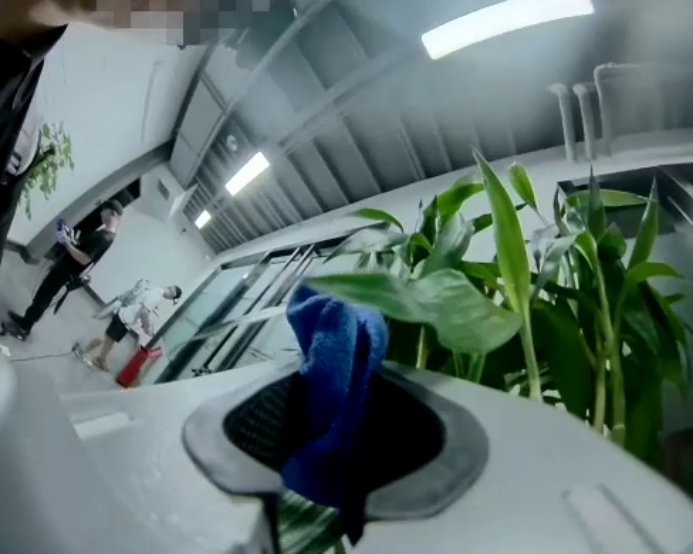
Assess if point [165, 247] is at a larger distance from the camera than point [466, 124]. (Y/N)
Y
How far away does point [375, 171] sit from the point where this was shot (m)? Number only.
2.1
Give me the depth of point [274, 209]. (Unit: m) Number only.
3.2
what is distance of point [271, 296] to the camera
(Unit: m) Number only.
1.8
